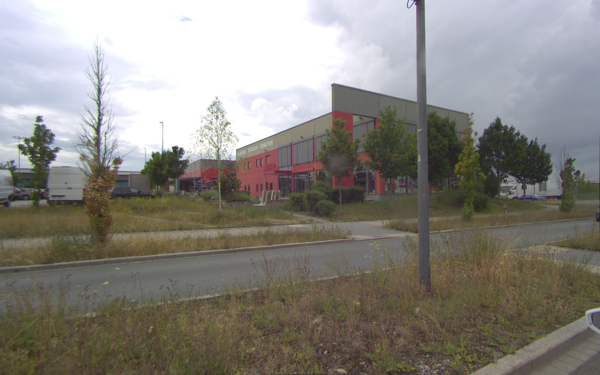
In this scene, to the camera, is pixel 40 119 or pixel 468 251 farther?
pixel 40 119

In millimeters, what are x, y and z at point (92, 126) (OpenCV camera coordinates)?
(-5615, -1627, 8216)

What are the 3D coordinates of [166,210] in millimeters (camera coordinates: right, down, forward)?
(-8282, 1203, 18708)

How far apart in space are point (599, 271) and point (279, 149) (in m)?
49.5

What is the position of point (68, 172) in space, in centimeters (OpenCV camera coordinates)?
(-1423, -105, 1873)

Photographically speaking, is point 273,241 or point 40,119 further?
point 40,119

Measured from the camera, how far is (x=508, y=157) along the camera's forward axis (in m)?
32.6

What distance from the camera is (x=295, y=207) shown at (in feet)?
74.5

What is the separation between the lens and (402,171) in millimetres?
24364

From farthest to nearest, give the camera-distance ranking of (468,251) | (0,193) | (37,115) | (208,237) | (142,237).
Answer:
(0,193) → (37,115) → (208,237) → (142,237) → (468,251)

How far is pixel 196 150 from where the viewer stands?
1720cm

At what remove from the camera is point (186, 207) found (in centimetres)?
2299

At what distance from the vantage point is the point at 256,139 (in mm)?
62239

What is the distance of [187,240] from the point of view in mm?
9508

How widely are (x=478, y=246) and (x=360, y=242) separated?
459 centimetres

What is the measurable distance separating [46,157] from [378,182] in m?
28.2

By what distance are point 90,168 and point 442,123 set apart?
81.8 feet

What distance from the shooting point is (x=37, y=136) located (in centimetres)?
1622

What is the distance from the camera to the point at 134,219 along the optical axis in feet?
47.0

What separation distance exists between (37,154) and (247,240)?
14.5 meters

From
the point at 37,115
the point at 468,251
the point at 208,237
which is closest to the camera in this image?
the point at 468,251

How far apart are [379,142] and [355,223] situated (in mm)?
9036

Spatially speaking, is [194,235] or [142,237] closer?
[142,237]
